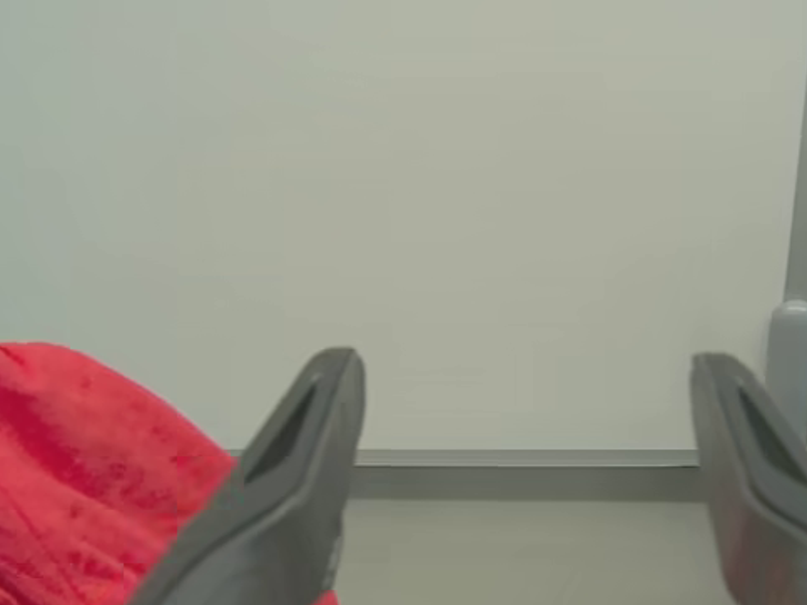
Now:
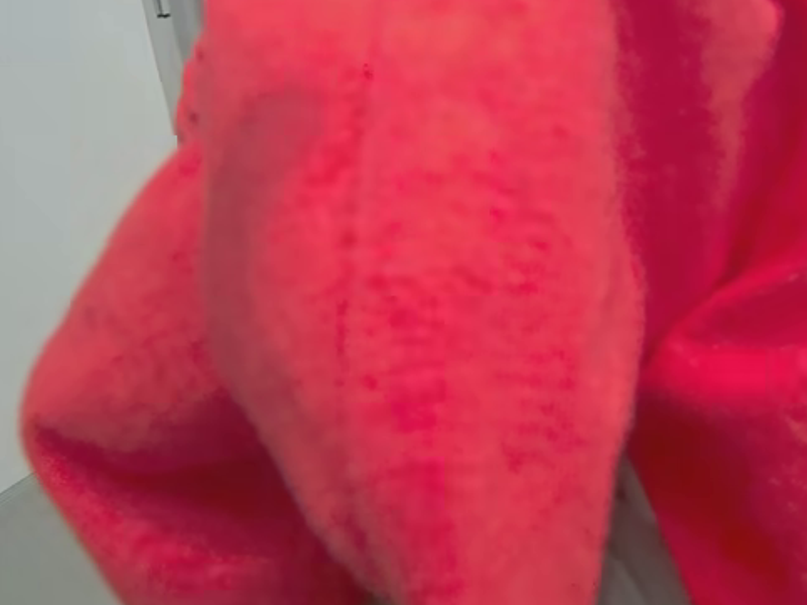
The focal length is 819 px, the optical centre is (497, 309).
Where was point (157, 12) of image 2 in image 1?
out of view
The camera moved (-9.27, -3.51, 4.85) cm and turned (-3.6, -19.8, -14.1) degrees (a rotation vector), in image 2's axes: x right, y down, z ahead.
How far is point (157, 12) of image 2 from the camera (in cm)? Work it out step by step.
Match in image 1: out of view, so can't triangulate
Depth by eye ≈ 72.1 cm
